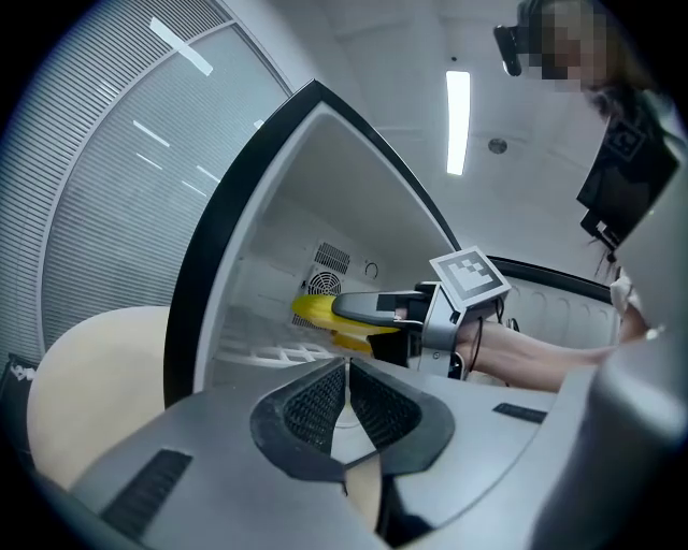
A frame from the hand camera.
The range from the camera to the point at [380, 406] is 7.2 cm.
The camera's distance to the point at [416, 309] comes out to 15.8 cm.
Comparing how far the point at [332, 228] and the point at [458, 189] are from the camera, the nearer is the point at [332, 228].
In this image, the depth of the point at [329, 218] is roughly 30.1 cm.
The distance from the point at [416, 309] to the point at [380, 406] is 10.8 cm.
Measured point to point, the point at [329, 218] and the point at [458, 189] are 316.4 cm apart.
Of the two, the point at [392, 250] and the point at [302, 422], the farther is the point at [392, 250].
